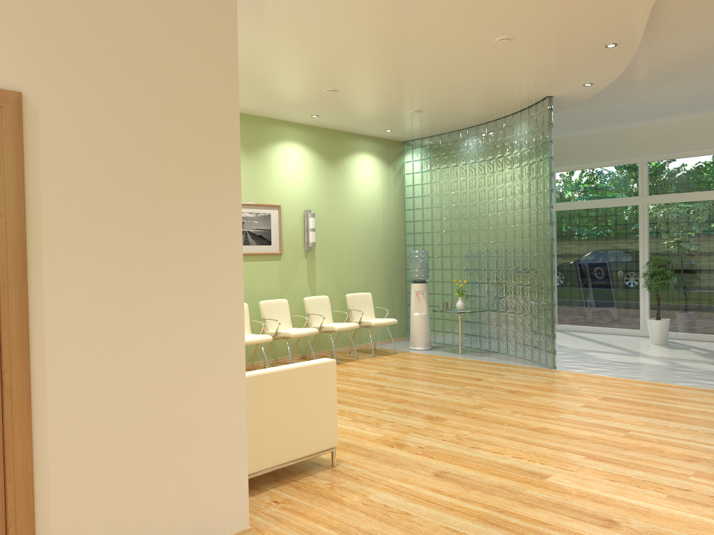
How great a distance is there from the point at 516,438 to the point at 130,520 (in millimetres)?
3057

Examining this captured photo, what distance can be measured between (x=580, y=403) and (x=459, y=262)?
399 centimetres

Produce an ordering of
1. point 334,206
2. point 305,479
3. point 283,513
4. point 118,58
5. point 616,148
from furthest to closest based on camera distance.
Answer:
point 616,148
point 334,206
point 305,479
point 283,513
point 118,58

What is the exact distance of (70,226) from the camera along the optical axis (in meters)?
2.58

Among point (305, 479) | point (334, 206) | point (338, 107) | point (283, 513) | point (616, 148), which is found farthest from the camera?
point (616, 148)

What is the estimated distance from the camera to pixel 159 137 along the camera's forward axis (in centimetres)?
286

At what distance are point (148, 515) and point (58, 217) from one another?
139 cm

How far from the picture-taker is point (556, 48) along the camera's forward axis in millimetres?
5777

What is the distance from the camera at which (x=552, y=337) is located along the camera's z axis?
25.1ft

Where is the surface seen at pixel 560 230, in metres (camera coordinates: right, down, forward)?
(3.73, -0.68, 11.31)

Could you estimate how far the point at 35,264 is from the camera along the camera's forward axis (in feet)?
8.14

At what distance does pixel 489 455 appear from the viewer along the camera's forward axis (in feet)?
14.5

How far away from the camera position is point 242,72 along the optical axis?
6.34 meters

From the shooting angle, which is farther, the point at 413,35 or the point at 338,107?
the point at 338,107

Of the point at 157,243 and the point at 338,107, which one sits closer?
the point at 157,243

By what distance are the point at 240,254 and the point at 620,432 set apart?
138 inches

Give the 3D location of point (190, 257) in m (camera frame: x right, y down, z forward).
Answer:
(-0.80, -0.05, 2.98)

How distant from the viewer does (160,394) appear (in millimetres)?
2864

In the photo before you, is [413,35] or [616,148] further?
[616,148]

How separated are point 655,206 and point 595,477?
7.43m

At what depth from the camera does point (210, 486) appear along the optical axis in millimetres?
3050

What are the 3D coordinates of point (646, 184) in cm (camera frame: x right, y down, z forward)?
(478, -137, 1022)

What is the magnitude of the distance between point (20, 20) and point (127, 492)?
2.02m
